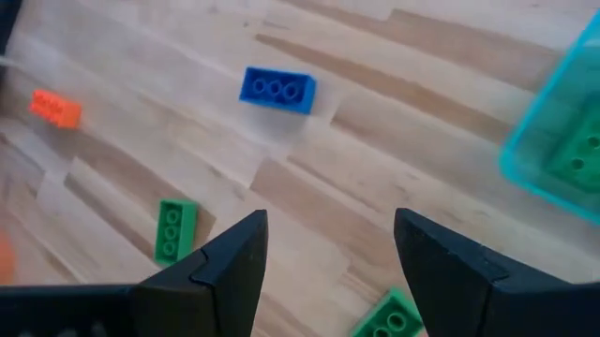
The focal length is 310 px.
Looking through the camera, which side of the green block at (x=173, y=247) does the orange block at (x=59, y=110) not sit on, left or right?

Right

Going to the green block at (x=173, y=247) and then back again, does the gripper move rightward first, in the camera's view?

No

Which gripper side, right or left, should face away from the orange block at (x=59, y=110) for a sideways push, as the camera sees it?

Right

